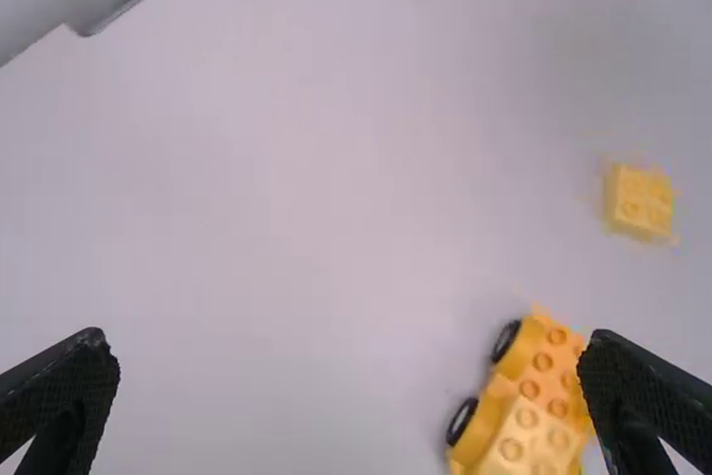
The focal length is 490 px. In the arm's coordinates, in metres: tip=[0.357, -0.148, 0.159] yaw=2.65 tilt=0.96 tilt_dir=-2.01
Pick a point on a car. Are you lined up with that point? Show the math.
Car: at (531, 388)
Spot straight below the gripper: (367, 415)
Offset right in the image ≈ 0.084 m
Offset up in the image ≈ 0.011 m
Image right, in the arm's axes = (cos(yaw), sin(yaw)) = (cos(2.65), sin(2.65)) = (-0.882, 0.472)
Image up, in the arm's axes = (-sin(yaw), cos(yaw)) = (-0.472, -0.882)
Move = offset right · image right + offset up · image up = 0.084 · (-0.882, 0.472) + 0.011 · (-0.472, -0.882) = (-0.079, 0.030) m
Target = tip + move = (0.357, -0.148) + (-0.079, 0.030) = (0.278, -0.118) m
Length of the move = √((-0.079)² + 0.030²) = 0.085 m
Lined up (within 0.02 m)? 0.085 ≥ 0.02, so no
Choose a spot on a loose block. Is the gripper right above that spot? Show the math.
Loose block: at (642, 201)
Spot straight below the gripper: (367, 415)
Offset right in the image ≈ 0.169 m
Offset up in the image ≈ 0.114 m
Image right, in the arm's axes = (cos(yaw), sin(yaw)) = (cos(2.65), sin(2.65)) = (-0.882, 0.472)
Image up, in the arm's axes = (-sin(yaw), cos(yaw)) = (-0.472, -0.882)
Move = offset right · image right + offset up · image up = 0.169 · (-0.882, 0.472) + 0.114 · (-0.472, -0.882) = (-0.203, -0.021) m
Target = tip + move = (0.357, -0.148) + (-0.203, -0.021) = (0.154, -0.169) m
Length of the move = √((-0.203)² + (-0.021)²) = 0.204 m
Lined up (within 0.02 m)? 0.204 ≥ 0.02, so no
